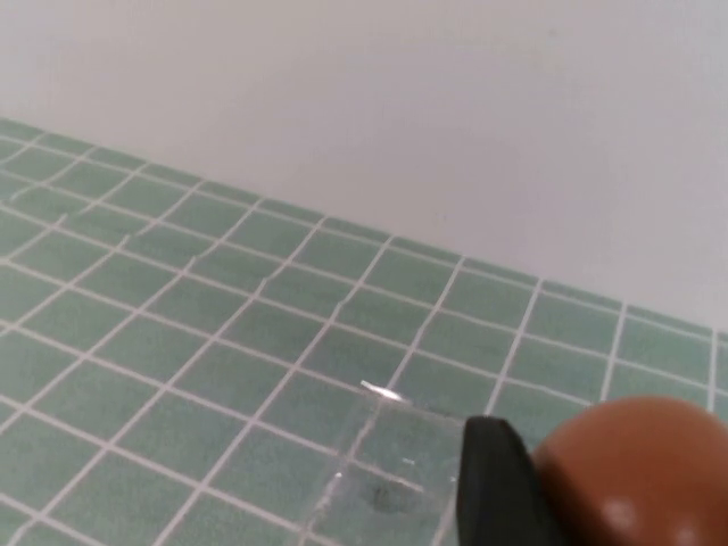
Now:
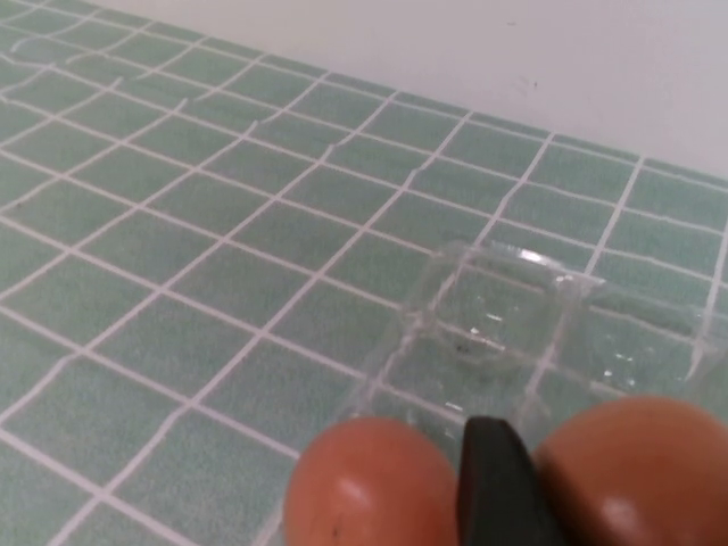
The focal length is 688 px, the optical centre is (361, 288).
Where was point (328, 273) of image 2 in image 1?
[262, 417]
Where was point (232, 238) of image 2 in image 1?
[173, 385]
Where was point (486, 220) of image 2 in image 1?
[404, 352]
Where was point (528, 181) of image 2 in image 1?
[441, 309]
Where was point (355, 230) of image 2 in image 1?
[286, 369]
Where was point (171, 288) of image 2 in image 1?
[117, 443]
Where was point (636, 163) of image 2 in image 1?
[535, 286]
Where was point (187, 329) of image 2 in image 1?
[133, 487]
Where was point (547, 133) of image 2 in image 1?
[458, 258]
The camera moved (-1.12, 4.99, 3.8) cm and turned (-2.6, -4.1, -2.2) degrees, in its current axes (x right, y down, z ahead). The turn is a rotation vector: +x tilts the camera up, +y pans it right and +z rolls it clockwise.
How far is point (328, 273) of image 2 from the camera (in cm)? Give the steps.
Same point in image 1: (262, 417)
Lens distortion: small
Without the rotation = (262, 417) rotated by (2.6, 4.1, 2.2) degrees = (308, 381)
Shift in y = 381 - 273 = 108 px
Pixels from centre = 381 - 288 = 93 px
Depth = (focal length × move down - pixels from centre × move ahead) / shift = (688 × 4.99 - 93 × 3.8) / 108 = (3433.12 - 353.4) / 108 = 3079.72 / 108 = 28.5 cm
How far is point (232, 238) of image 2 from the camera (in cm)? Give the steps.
Same point in image 1: (173, 385)
Lens distortion: small
Without the rotation = (173, 385) rotated by (2.6, 4.1, 2.2) degrees = (223, 346)
Shift in y = 346 - 238 = 108 px
Pixels from centre = 346 - 288 = 58 px
Depth = (focal length × move down - pixels from centre × move ahead) / shift = (688 × 4.99 - 58 × 3.8) / 108 = (3433.12 - 220.4) / 108 = 3212.72 / 108 = 29.7 cm
